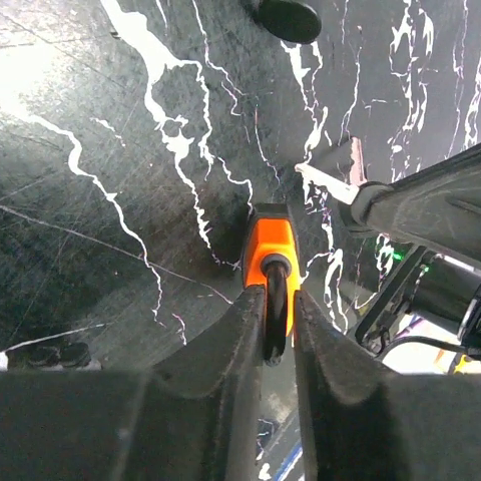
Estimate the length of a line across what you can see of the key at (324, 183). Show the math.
Physical size: about 3.1 cm
Endpoints: (296, 170), (355, 197)
Size in the image = sqrt((355 - 296)^2 + (197 - 170)^2) = 65 px
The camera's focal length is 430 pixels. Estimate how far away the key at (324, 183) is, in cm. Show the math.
Depth = focal length * physical size / size in the image = 430 * 3.1 / 65 = 20.5 cm
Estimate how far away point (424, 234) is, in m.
0.198
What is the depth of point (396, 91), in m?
0.256
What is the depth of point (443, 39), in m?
0.278
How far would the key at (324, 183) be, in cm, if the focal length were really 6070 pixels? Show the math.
Depth = focal length * physical size / size in the image = 6070 * 3.1 / 65 = 289.5 cm
